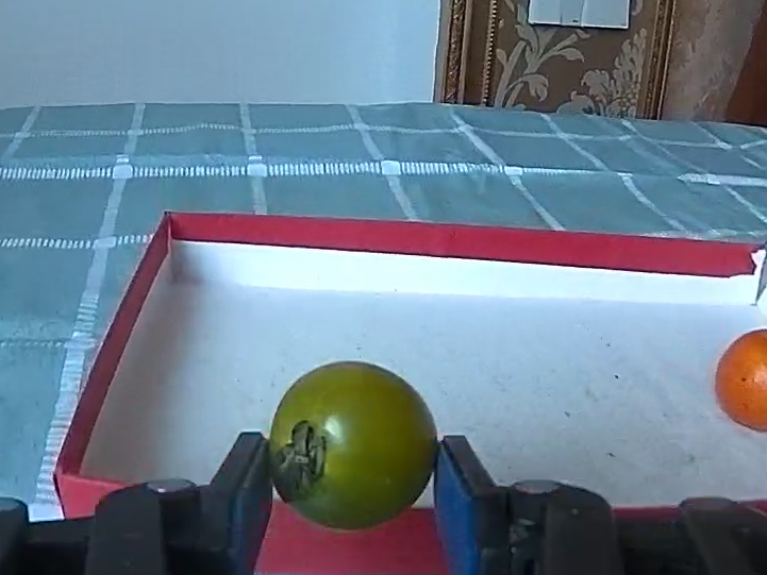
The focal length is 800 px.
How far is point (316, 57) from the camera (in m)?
0.93
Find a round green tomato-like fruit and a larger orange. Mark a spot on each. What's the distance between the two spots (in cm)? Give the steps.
Round green tomato-like fruit: at (353, 441), depth: about 13.9 cm
Larger orange: at (766, 374), depth: about 28.4 cm
Gap in the image plane: about 16.4 cm
Depth gap = 28.4 - 13.9 = 14.5 cm
Straight-line distance = sqrt(gap in the image plane^2 + depth gap^2) = sqrt(16.4^2 + 14.5^2) = 21.9 cm
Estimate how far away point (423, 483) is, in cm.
14.7
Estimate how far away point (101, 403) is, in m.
0.25
